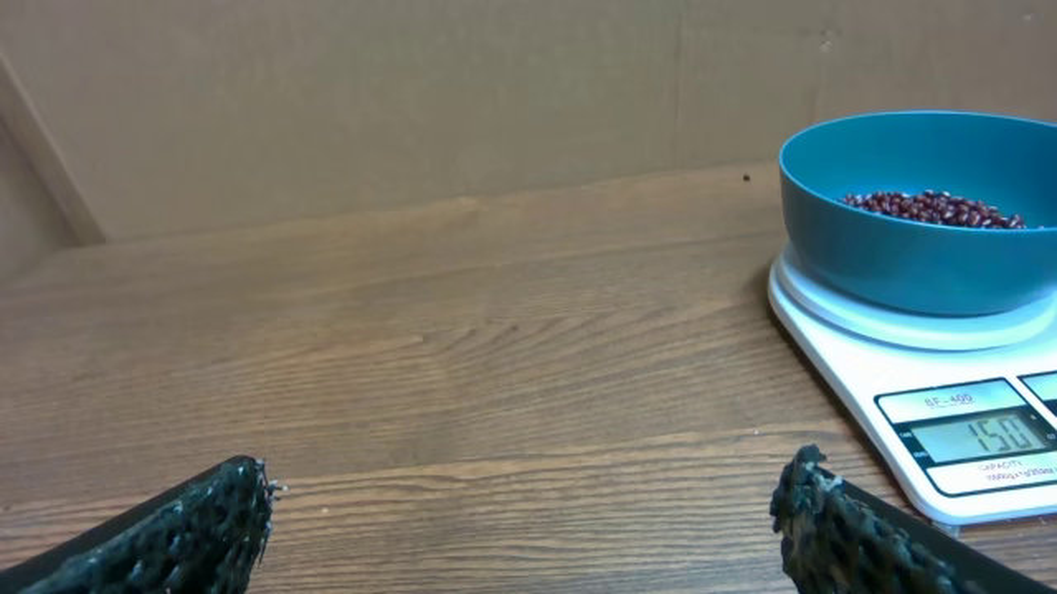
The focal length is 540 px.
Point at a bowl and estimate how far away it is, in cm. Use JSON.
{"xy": [930, 269], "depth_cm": 25.5}
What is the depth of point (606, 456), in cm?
28.2
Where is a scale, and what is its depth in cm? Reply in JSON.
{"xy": [942, 380], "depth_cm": 26.8}
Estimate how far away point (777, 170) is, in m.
0.551
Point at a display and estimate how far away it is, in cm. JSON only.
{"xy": [981, 436], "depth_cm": 24.5}
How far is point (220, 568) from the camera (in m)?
0.084
